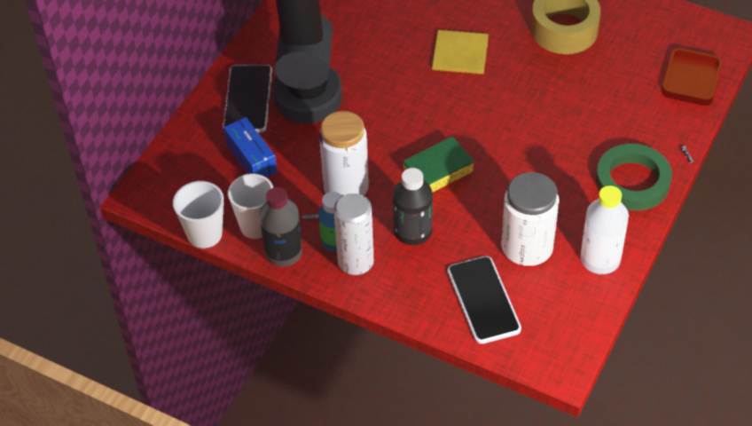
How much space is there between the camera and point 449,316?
2133mm

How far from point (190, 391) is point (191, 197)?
0.769 meters

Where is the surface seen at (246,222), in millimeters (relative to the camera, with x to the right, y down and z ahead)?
(-192, 14, 2189)

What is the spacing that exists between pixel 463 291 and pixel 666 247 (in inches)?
50.97

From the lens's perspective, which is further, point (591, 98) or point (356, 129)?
point (591, 98)

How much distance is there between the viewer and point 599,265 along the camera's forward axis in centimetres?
215.7

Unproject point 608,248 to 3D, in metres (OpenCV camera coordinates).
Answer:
(0.334, 0.050, 2.122)

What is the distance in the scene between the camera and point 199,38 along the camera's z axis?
2378 mm

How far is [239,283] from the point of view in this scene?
2909mm

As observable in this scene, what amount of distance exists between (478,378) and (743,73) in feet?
3.279

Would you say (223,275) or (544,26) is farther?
(223,275)

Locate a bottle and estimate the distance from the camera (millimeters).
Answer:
(604, 232), 2093 millimeters

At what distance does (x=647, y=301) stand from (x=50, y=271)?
1334 mm

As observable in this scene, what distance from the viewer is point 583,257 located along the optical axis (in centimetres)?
217.4

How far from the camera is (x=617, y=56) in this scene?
2441 mm

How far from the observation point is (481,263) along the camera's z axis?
217.9 cm

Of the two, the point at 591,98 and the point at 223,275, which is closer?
the point at 591,98

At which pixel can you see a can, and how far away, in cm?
(354, 233), 209.8 cm

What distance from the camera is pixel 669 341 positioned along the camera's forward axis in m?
3.177
